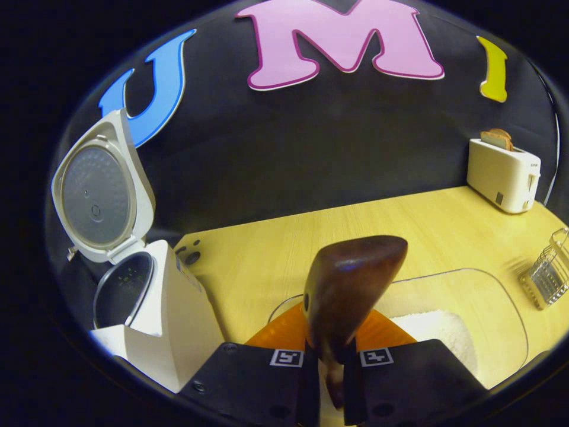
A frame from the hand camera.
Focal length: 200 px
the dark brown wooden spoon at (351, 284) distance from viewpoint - 50mm
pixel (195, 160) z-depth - 359mm
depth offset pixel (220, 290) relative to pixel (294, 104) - 66mm
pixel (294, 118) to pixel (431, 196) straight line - 404mm
